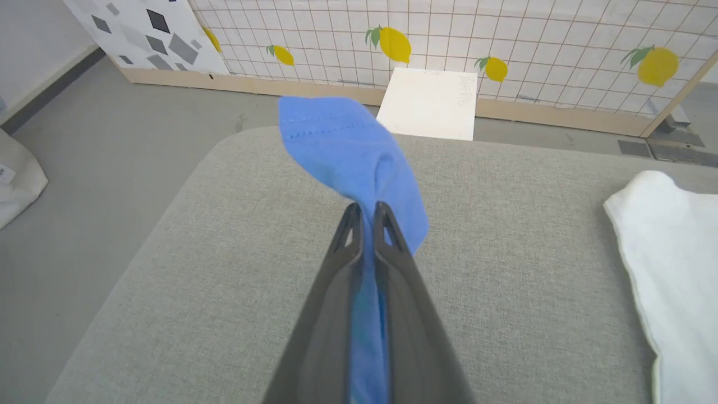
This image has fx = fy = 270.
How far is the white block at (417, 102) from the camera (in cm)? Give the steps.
True span ≈ 22.1 cm
Opposite edges: (383, 99), (475, 107)
Apparent span = √((475 - 383)² + (107 - 99)²) = 92 px
Distance from the camera = focal length × true span / apparent span = 270 × 22.1 / 92 = 64.9 cm
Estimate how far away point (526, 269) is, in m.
0.203
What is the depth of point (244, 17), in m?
0.754
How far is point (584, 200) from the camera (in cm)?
23.5
